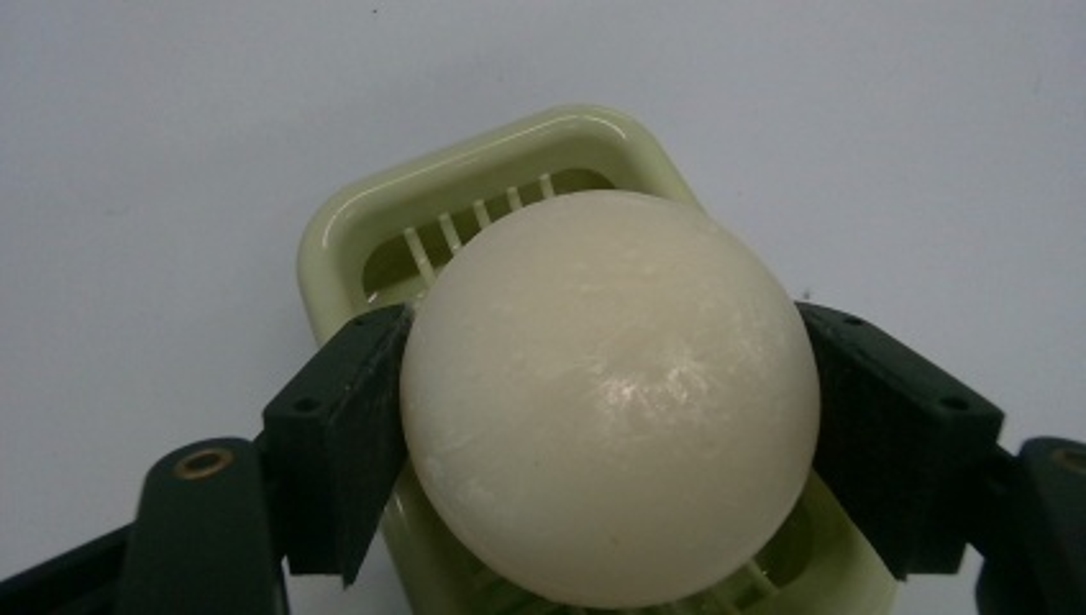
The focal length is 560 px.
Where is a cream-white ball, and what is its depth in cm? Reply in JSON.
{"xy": [608, 385], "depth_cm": 7.1}
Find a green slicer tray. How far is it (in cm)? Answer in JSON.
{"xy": [393, 224], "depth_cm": 12.5}
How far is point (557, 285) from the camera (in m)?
0.077
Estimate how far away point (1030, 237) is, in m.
0.156
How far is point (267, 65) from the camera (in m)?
0.172
